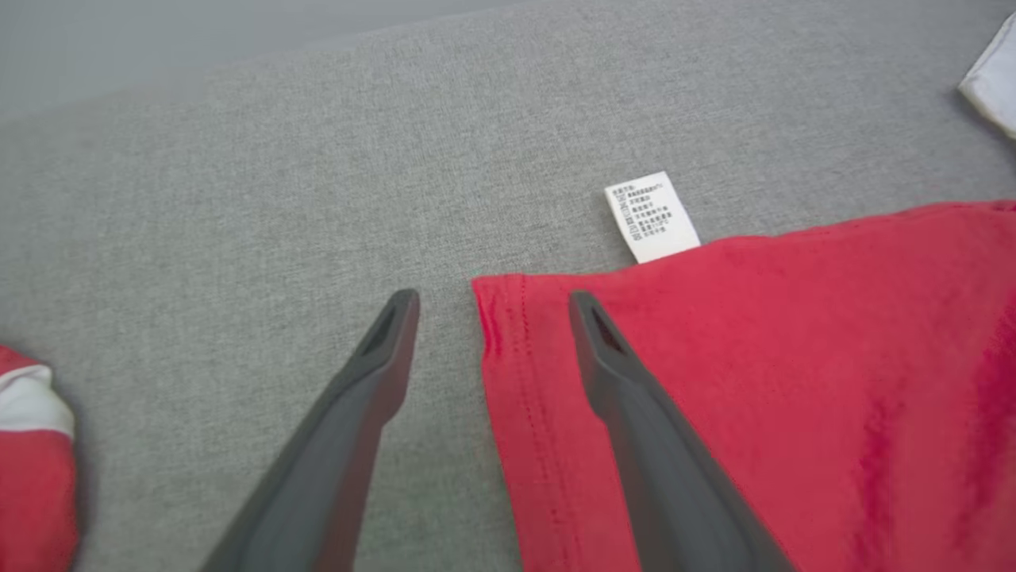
**Before the grasp: does the white label at pixel [653, 217] fit within a 4.6 cm grip aperture?**
yes

**Estimate how far from the lens the garment at pixel [793, 382] is. Tell me briefly.**
From the viewpoint of this photo, the garment at pixel [793, 382] is 13.0 cm away.

